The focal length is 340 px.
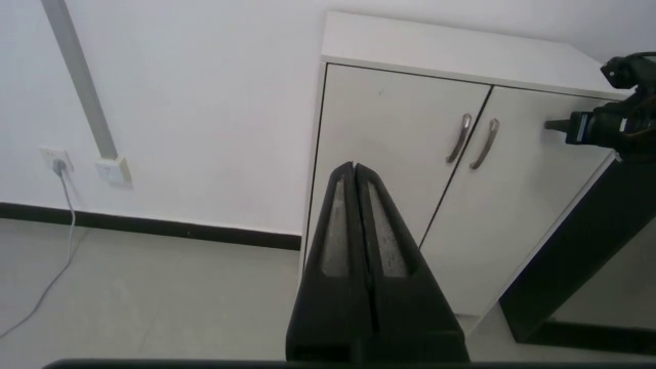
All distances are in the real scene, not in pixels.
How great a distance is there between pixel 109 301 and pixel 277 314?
0.43m

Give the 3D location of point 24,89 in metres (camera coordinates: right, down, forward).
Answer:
(-0.677, -0.222, 0.751)

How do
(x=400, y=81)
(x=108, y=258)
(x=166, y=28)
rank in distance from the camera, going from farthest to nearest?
(x=108, y=258)
(x=166, y=28)
(x=400, y=81)

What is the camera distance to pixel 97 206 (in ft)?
3.18

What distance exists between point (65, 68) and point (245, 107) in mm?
386

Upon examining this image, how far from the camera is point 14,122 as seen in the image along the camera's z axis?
80.7 cm

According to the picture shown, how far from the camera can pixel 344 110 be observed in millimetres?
463

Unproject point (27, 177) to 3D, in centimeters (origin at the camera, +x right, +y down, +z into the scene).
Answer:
(-81.7, -2.9, 91.4)

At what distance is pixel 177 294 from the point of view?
901 millimetres

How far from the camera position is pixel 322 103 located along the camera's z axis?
44.9 cm

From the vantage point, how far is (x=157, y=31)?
0.66 meters

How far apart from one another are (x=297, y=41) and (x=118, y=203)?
69.8 cm

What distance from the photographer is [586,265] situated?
0.70 m

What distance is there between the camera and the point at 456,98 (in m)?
0.46

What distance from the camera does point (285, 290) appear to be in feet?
3.11

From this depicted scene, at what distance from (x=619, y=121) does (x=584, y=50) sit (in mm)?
405

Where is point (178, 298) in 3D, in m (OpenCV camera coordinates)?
(-0.391, 0.294, 0.892)

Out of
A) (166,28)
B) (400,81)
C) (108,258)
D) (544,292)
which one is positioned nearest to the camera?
(400,81)

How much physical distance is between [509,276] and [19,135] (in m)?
1.20

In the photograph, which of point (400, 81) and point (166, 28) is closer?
point (400, 81)

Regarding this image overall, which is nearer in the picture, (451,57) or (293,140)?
(451,57)

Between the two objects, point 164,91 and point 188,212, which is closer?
point 164,91

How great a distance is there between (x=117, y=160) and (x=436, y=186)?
770 mm
